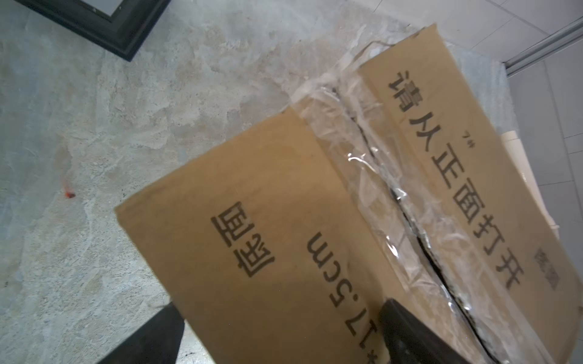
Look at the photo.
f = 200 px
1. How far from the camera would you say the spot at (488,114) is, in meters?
0.478 meters.
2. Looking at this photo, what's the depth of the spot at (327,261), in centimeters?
8.8 centimeters.
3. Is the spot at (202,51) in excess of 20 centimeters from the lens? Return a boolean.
True
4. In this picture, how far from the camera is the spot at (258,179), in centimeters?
8.6 centimeters.
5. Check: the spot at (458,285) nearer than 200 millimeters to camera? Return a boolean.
True
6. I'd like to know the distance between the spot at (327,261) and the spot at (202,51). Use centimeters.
30.9 centimeters.
